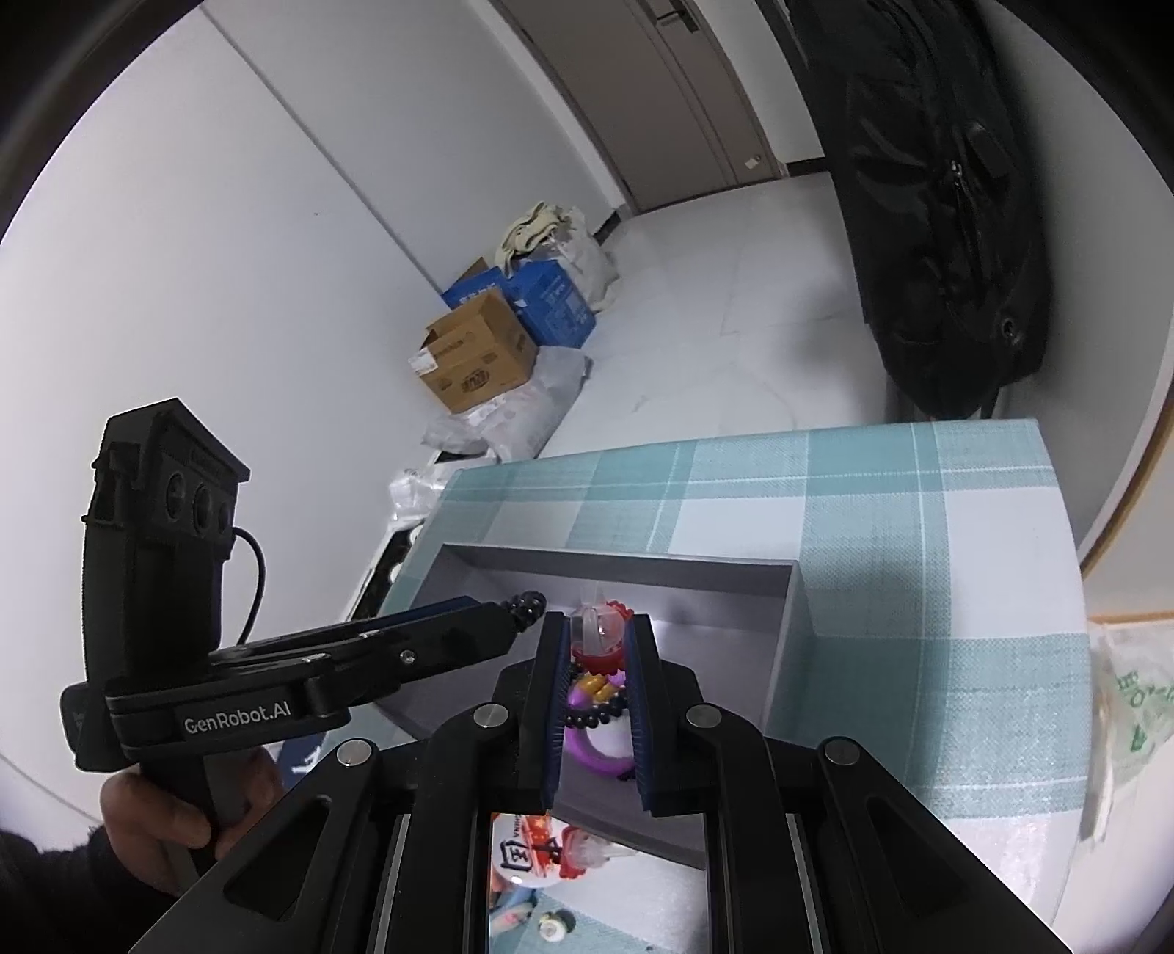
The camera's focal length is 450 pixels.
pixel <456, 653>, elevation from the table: 9.5 centimetres.
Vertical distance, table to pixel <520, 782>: 12.5 centimetres.
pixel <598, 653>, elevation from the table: 8.1 centimetres.
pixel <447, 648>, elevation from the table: 9.8 centimetres.
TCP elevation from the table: 8.1 centimetres.
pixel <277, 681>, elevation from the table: 14.7 centimetres.
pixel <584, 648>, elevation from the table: 8.3 centimetres.
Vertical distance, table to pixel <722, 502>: 0.0 centimetres.
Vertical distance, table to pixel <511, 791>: 12.5 centimetres.
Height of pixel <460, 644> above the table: 9.4 centimetres.
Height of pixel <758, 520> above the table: 0.0 centimetres.
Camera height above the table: 18.8 centimetres.
